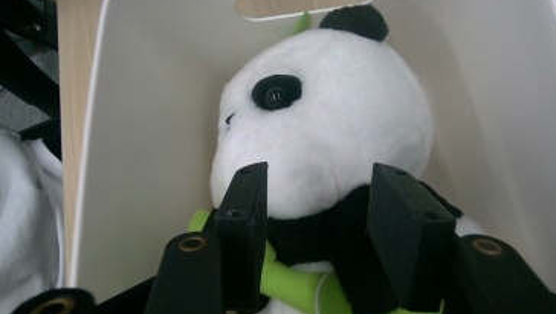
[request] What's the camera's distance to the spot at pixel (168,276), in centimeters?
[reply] It's about 5.9 centimeters away.
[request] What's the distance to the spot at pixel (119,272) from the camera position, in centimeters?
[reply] Estimated at 14.2 centimeters.
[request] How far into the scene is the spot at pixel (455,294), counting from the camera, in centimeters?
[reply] Approximately 6.3 centimeters.
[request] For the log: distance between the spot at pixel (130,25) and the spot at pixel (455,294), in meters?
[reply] About 0.173 meters, straight-line.
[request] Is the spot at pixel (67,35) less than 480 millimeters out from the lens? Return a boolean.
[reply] true
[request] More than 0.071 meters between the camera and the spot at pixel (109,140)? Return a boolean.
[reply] true
